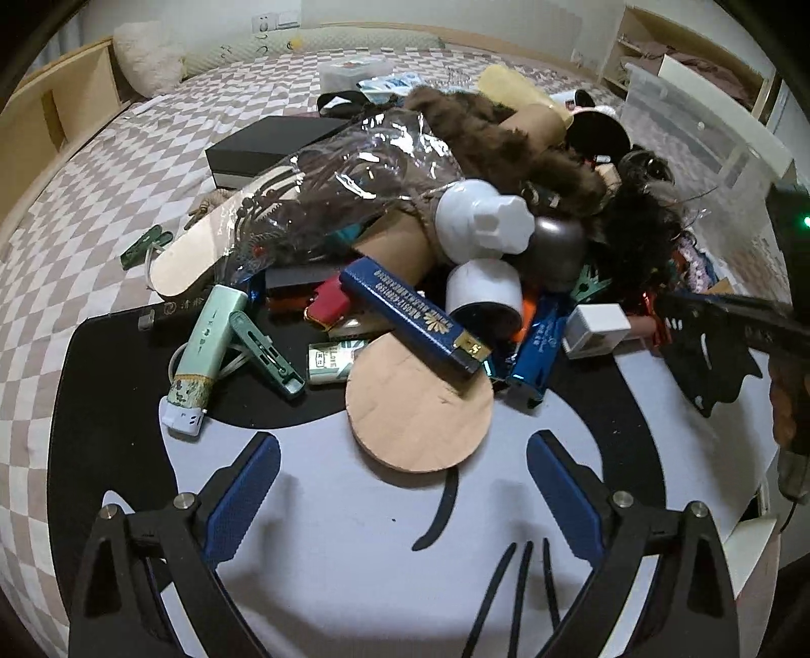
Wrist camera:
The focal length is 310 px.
1. Scanning sideways across the image, starting from which edge, right or left, would the green clip turn up later?
right
2. Seen by the camera, which item is not farther left, the mint green lighter near (203, 350) or the white cap near (484, 223)?
the white cap
3. Zoomed in at the top of this image and scrolling down, which of the mint green lighter near (203, 350) or the white cap near (484, 223) comes into view first?
the white cap
4. Is the x-value of the green clip larger than that of the blue lighter near (413, 314) in the image?
no
5. Does a band rising from the image's bottom edge touch the mint green lighter near (203, 350) before it touches the white cap near (484, 223)?
yes
6. If one sentence says the black box near (269, 147) is not left of centre and another says the black box near (269, 147) is not right of centre, which sentence is correct, the first or the second?
the second
